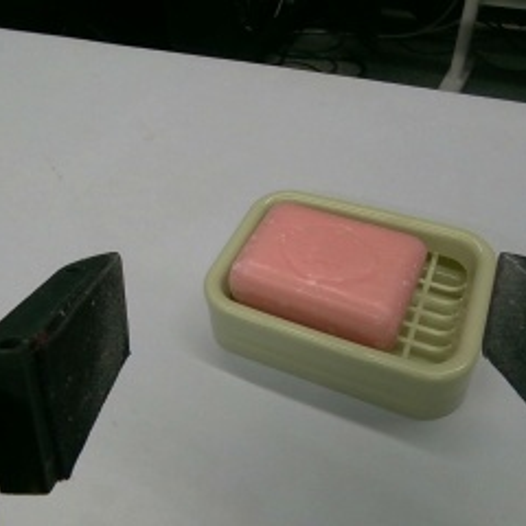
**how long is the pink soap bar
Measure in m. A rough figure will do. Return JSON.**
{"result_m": 0.07}

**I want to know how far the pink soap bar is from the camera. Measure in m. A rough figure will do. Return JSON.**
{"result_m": 0.20}

